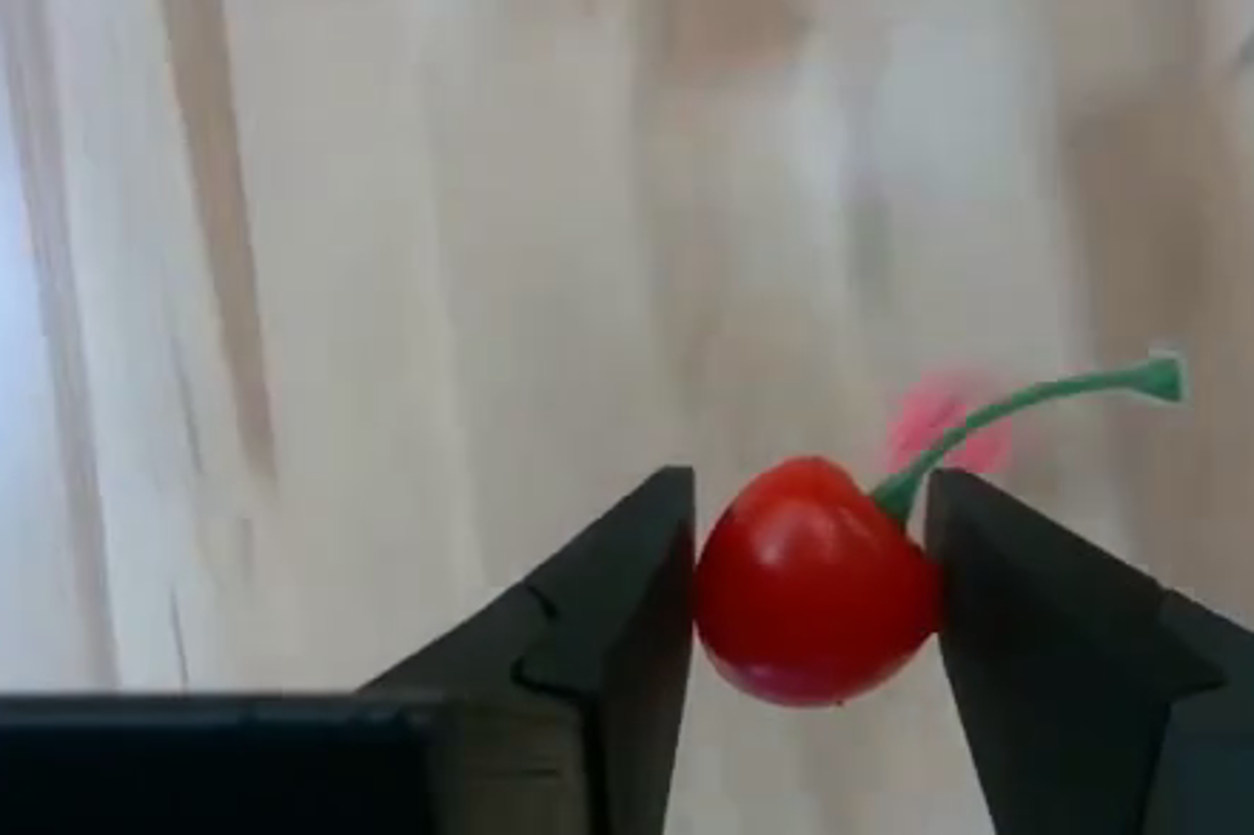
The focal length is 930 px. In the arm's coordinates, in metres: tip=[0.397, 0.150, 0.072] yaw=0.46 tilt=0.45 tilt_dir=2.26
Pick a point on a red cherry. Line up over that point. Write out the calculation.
Red cherry: at (813, 582)
Spot straight below the gripper: (830, 517)
Gap right in the image ≈ -0.001 m
Gap up in the image ≈ -0.005 m
Image right, in the arm's axes = (cos(yaw), sin(yaw)) = (cos(0.46), sin(0.46)) = (0.896, 0.444)
Image up, in the arm's axes = (-sin(yaw), cos(yaw)) = (-0.444, 0.896)
Move = gap right · image right + gap up · image up = -0.001 · (0.896, 0.444) + (-0.005) · (-0.444, 0.896) = (0.001, -0.005) m
Target = tip + move = (0.397, 0.150) + (0.001, -0.005) = (0.398, 0.145) m
Length of the move = √(0.001² + (-0.005)²) = 0.005 m
Lined up to begin with (within 0.02 m)? 0.005 < 0.02, so yes
